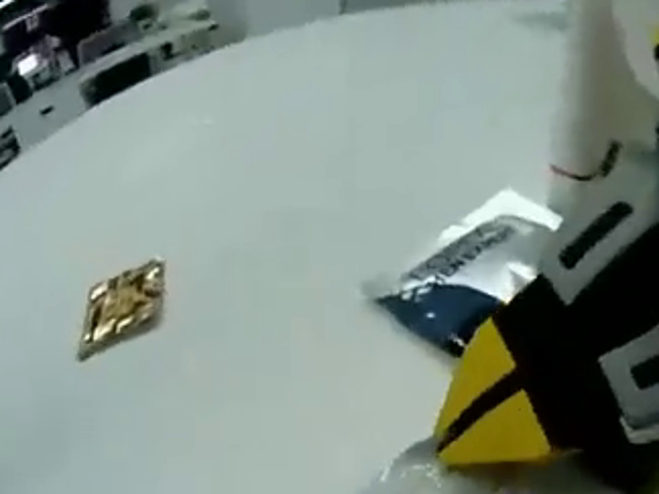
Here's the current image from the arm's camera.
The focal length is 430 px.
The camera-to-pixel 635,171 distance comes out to 10 centimetres.
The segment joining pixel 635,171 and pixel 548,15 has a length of 112 centimetres.
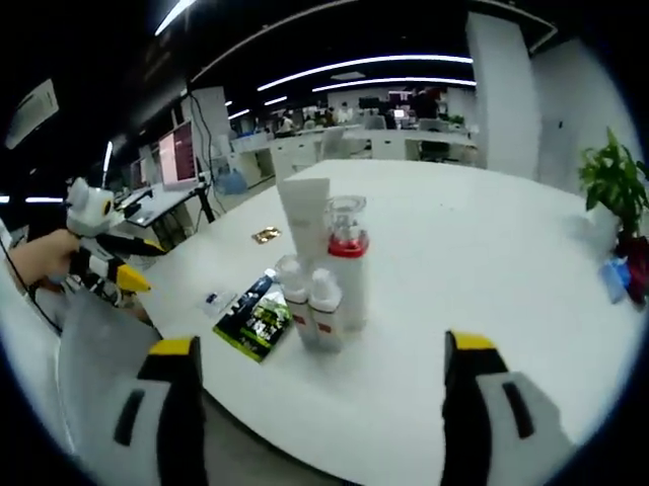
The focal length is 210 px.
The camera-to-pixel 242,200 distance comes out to 310 centimetres.
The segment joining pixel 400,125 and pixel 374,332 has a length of 477 centimetres.
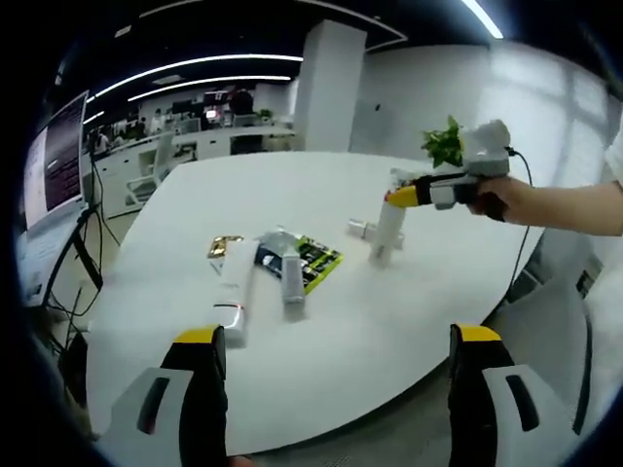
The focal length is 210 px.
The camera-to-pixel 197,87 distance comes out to 321 centimetres.
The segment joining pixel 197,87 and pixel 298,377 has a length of 599 centimetres.
